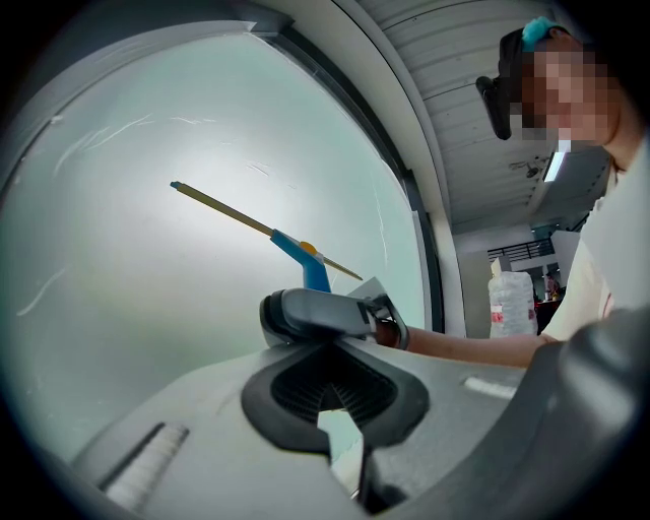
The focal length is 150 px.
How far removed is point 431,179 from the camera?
4.648 ft

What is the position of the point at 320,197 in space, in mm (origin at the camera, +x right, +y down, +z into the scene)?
(-11, -134, 307)

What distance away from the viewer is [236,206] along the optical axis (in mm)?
178

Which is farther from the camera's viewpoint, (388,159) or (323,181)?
(388,159)

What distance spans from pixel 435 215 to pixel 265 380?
253.7 cm

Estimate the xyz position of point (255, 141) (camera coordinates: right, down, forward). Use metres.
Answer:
(-0.119, -0.204, 0.207)

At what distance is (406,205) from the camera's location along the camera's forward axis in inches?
42.95

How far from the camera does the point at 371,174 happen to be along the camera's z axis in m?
0.59

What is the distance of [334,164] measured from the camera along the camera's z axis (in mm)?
377

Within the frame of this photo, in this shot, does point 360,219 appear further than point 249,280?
Yes

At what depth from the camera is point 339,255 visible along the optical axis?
32.0cm

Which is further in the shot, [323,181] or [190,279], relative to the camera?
[323,181]

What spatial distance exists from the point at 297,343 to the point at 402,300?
63.2 cm

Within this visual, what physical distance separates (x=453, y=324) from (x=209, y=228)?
224.1cm

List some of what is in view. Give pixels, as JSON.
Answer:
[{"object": "squeegee", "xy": [304, 258]}]

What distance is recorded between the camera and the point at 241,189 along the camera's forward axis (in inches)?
7.28

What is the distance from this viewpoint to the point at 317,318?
0.10 m

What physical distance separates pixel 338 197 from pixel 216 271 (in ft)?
1.01
